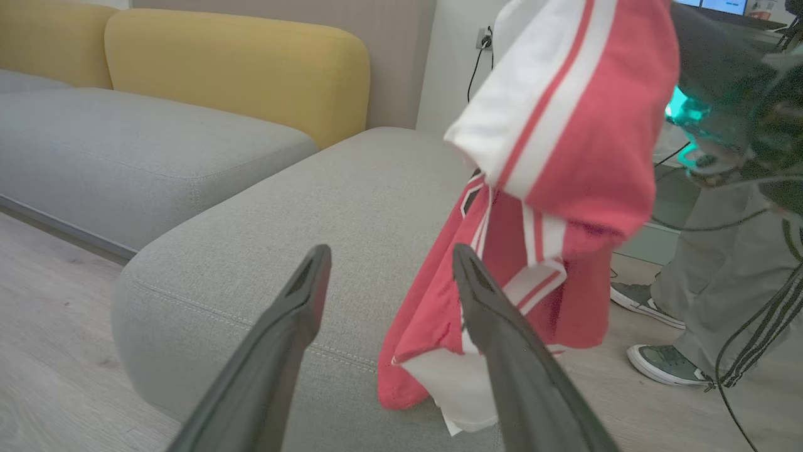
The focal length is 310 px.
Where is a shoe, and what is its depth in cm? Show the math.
Position in the image: (659, 361)
Edges: (668, 384), (669, 345)
Apparent size = sqrt((669 - 668)^2 + (384 - 345)^2) = 39 px
Actual size ≈ 9.5 cm
Distance from the camera = focal length * actual size / apparent size = 310 * 9.5 / 39 = 75.5 cm
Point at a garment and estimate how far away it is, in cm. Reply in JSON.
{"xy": [731, 265], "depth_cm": 62.2}
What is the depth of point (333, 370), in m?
0.33
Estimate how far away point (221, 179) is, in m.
0.69
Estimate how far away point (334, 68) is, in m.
1.03
